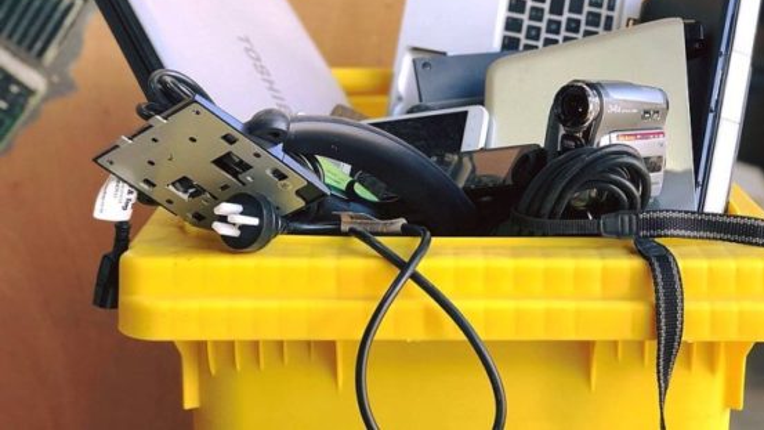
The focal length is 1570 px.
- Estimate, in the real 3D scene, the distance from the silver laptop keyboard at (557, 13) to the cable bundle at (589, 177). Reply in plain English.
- The segment joining the silver laptop keyboard at (557, 13) and the cable bundle at (589, 177) has a length of 19.1 inches.
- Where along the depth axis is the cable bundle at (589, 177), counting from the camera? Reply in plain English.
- In camera coordinates, the cable bundle at (589, 177) has a depth of 42.3 inches.
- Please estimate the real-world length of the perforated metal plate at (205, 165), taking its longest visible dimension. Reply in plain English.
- The longest visible dimension of the perforated metal plate at (205, 165) is 5.9 inches.
